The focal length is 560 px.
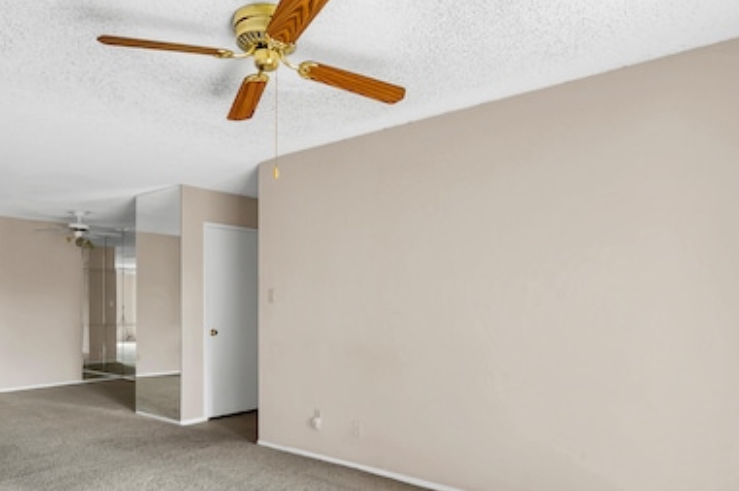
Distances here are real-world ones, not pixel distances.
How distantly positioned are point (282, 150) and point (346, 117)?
892 millimetres

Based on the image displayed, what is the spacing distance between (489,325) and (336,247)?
1.33 metres

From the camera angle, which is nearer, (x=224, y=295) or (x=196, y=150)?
(x=196, y=150)

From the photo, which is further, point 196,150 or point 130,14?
point 196,150

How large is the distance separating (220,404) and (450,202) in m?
3.38

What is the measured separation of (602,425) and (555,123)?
1630mm

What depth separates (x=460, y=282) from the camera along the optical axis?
3.49 metres

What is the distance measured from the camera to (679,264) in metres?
2.76

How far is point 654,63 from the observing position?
2.93 metres

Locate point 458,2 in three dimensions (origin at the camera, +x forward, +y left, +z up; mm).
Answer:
(2361, -345, 948)

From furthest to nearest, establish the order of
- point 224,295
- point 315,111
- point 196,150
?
1. point 224,295
2. point 196,150
3. point 315,111

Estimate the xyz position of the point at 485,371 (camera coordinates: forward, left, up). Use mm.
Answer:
(3329, -685, -759)

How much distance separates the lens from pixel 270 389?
14.7 feet

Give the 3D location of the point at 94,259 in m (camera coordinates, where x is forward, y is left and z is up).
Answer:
(7.68, 3.86, -0.20)

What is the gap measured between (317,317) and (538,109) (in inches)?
82.2

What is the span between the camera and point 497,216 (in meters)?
3.37

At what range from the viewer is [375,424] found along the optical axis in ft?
12.5

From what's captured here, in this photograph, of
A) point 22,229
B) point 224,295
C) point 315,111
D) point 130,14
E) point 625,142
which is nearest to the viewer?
point 130,14

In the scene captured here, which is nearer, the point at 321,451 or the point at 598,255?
the point at 598,255

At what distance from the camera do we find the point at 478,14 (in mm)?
2460

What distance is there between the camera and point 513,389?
10.5 ft

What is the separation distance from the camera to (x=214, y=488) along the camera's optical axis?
344cm

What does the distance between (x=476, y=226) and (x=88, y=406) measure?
4.99 m
